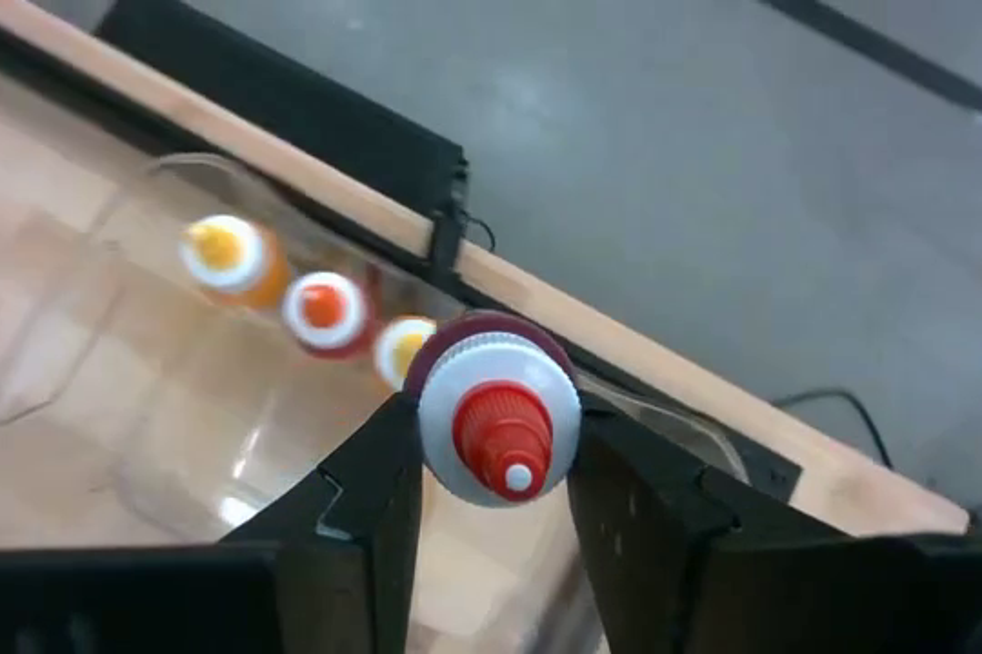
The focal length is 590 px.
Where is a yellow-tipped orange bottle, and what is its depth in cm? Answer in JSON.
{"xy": [235, 260], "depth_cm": 21.1}
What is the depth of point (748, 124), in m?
1.284
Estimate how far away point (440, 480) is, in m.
0.096
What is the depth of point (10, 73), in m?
0.317
